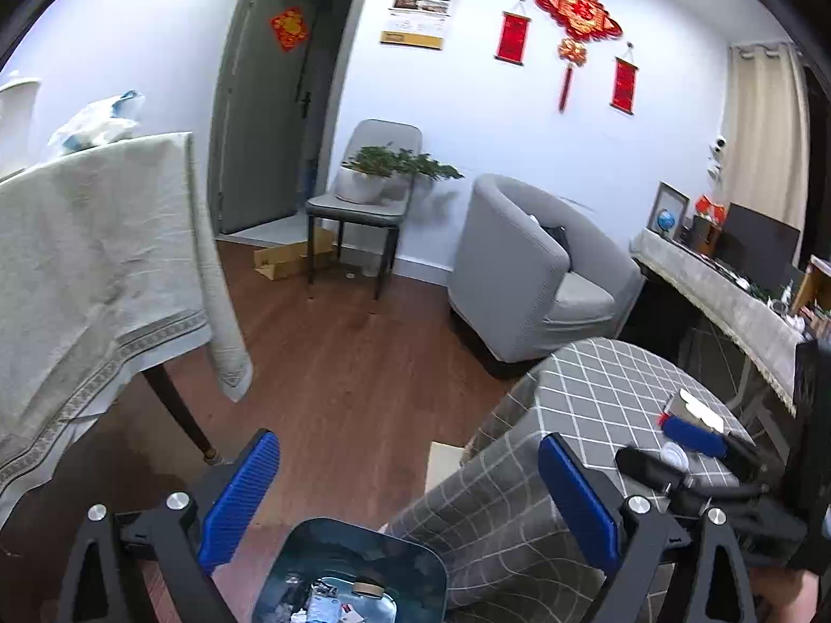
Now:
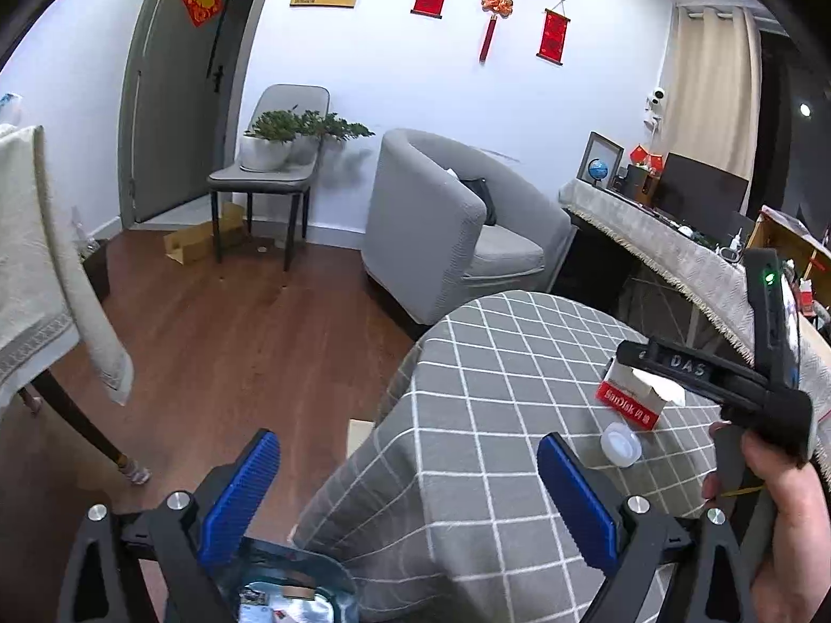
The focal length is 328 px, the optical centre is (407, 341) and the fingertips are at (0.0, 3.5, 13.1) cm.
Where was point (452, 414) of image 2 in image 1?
[564, 427]
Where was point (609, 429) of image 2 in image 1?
[666, 447]
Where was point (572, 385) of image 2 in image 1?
[641, 413]
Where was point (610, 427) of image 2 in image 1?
[666, 445]
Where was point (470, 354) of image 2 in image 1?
[572, 385]
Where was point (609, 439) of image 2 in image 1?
[666, 454]
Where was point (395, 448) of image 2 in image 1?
[524, 449]
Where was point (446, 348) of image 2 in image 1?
[555, 379]
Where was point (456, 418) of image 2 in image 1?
[567, 430]
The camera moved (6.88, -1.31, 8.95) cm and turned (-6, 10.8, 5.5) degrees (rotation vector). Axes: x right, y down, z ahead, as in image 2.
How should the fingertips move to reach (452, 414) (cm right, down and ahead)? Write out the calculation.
Match in image 1: (564, 427)
Lens distortion: too large to triangulate
Depth ≈ 22.1 cm
Right of the camera ≈ 3.1 cm
Down from the camera ≈ 5.1 cm
Offset = (right, down, depth) − fingertips = (3.1, 5.1, 22.1) − (0.0, 3.5, 13.1) = (3.1, 1.6, 9.0) cm
Between the fingers? no
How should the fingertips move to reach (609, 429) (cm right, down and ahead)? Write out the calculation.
Match in image 1: (666, 447)
Lens distortion: too large to triangulate
Depth ≈ 22.9 cm
Right of the camera ≈ 16.9 cm
Down from the camera ≈ 7.4 cm
Offset = (right, down, depth) − fingertips = (16.9, 7.4, 22.9) − (0.0, 3.5, 13.1) = (16.9, 3.9, 9.8) cm
Between the fingers? no
